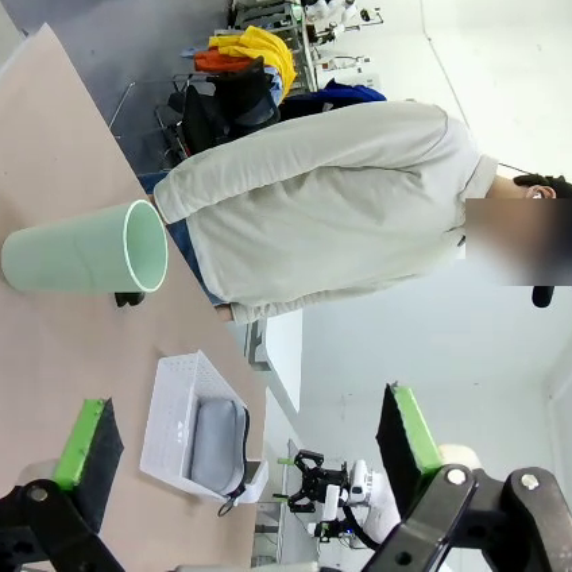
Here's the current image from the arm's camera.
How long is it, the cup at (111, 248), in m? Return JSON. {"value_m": 0.175}
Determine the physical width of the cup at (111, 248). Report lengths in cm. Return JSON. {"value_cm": 7.6}
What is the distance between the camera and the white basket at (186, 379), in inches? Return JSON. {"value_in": 30.1}
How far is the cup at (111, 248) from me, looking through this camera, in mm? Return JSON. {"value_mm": 419}
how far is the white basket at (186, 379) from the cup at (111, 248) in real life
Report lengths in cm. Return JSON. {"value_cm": 39.8}
